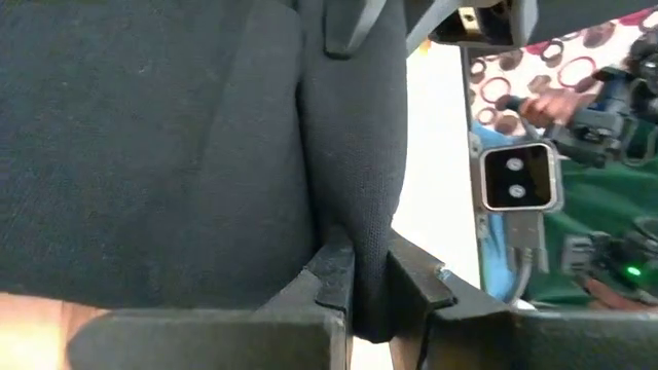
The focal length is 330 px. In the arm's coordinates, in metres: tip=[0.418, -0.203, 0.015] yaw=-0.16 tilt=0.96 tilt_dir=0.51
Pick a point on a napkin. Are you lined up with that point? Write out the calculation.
Napkin: pixel (366, 242)
Where the gripper would land, going straight down: (314, 247)
Gap right in the image ≈ -0.012 m (measured in the arm's xy plane; from this camera angle, the point appears right of the landing spot)
Gap up in the image ≈ 0.001 m
Image right, in the arm's axes = (cos(yaw), sin(yaw)) = (cos(-0.16), sin(-0.16)) = (0.987, -0.159)
Image up, in the arm's axes = (-sin(yaw), cos(yaw)) = (0.159, 0.987)
Move = gap right · image right + gap up · image up = -0.012 · (0.987, -0.159) + 0.001 · (0.159, 0.987) = (-0.012, 0.003) m
Goal = tip + move = (0.418, -0.203) + (-0.012, 0.003) = (0.406, -0.200) m
Distance to move = √((-0.012)² + 0.003²) = 0.012 m
Lined up (within 0.02 m)? 0.012 < 0.02, so yes
